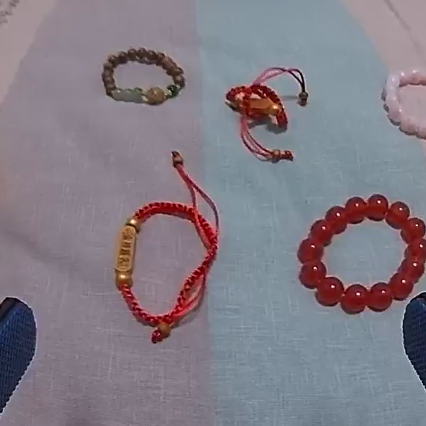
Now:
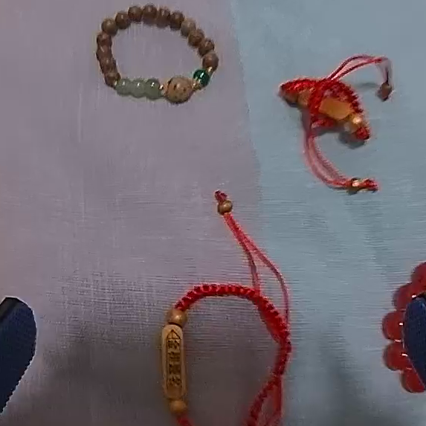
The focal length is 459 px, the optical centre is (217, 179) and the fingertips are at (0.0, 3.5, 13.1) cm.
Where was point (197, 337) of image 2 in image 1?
[146, 236]
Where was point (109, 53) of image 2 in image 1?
[111, 75]
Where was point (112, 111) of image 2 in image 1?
[110, 109]
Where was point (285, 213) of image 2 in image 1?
[227, 172]
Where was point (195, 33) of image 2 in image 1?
[170, 65]
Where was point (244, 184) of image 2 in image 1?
[195, 150]
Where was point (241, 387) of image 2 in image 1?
[177, 276]
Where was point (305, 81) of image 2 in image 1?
[240, 88]
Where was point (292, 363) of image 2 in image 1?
[219, 264]
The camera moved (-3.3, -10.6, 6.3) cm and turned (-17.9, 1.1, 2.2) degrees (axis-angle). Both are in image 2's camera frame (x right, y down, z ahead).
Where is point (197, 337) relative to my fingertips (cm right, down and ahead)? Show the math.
In image 1: (146, 236)
Lens distortion: small
Corrected for the turn = (146, 236) rotated by (17.9, -1.1, -2.2) degrees = (136, 94)
Disparity in y = 94 − 337 = -243 px
Pixels from centre = 94 − 179 = -85 px
Depth = (focal length × move down − pixels from centre × move ahead) / disparity = (459 × (-10.6) − (-85) × 6.3) / (-243) = (-4865.4 − (-535.5)) / (-243) = -4329.9 / (-243) = 17.8 cm
Right of the camera ≈ -0.8 cm
Down from the camera ≈ 6.4 cm
Offset = (right, down, depth) − fingertips = (-0.8, 6.4, 17.8) − (0.0, 3.5, 13.1) = (-0.8, 2.9, 4.7) cm
Between the fingers? no
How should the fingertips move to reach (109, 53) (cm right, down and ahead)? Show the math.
In image 1: (111, 75)
Lens distortion: small
Corrected for the turn = (111, 75) rotated by (17.9, -1.1, -2.2) degrees = (79, -89)
Disparity in y = -89 − 53 = -142 px
Pixels from centre = -89 − 179 = -268 px
Depth = (focal length × move down − pixels from centre × move ahead) / disparity = (459 × (-10.6) − (-268) × 6.3) / (-142) = (-4865.4 − (-1688.4)) / (-142) = -3177 / (-142) = 22.4 cm
Right of the camera ≈ -5.5 cm
Down from the camera ≈ -6.5 cm
Offset = (right, down, depth) − fingertips = (-5.5, -6.5, 22.4) − (0.0, 3.5, 13.1) = (-5.5, -10.0, 9.3) cm
Between the fingers? no
